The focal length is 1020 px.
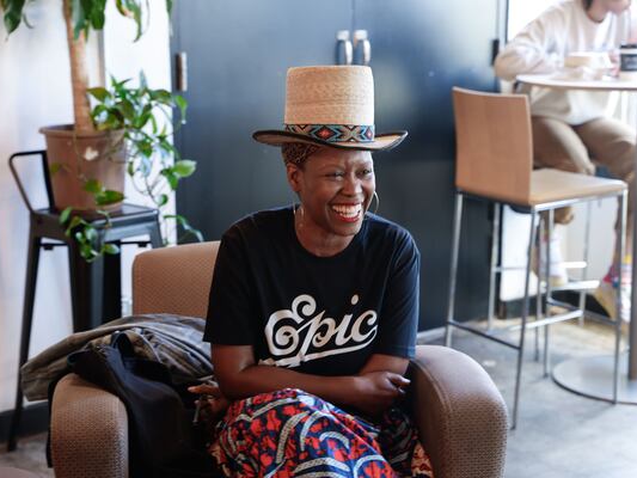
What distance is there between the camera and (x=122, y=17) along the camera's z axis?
3.17m

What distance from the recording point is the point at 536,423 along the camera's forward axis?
11.2 ft

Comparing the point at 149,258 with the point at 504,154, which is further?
the point at 504,154

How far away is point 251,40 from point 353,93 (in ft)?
5.20

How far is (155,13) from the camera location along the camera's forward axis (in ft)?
10.7

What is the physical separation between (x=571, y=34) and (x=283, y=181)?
1.26 meters

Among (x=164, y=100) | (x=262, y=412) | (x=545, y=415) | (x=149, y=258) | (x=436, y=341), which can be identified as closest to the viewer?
(x=262, y=412)

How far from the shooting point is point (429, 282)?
421cm

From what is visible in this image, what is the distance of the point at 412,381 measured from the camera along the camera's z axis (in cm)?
201

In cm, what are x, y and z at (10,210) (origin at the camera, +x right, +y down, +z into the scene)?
(-94, -9, 311)

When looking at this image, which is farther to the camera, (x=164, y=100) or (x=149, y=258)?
(x=164, y=100)

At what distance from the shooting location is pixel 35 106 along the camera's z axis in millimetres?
3088

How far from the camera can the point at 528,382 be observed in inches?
149

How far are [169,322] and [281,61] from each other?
1613 millimetres

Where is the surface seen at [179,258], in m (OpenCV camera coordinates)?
(-0.31, 0.04, 2.27)

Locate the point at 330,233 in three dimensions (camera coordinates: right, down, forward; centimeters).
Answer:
(2, -1, 201)

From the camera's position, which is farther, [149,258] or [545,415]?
[545,415]

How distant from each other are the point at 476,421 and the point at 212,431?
21.4 inches

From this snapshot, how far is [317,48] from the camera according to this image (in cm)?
364

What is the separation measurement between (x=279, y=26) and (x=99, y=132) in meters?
0.91

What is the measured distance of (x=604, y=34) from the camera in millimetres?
3923

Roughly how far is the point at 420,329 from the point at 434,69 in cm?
107

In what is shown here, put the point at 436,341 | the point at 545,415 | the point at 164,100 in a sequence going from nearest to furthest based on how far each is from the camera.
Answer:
the point at 164,100
the point at 545,415
the point at 436,341
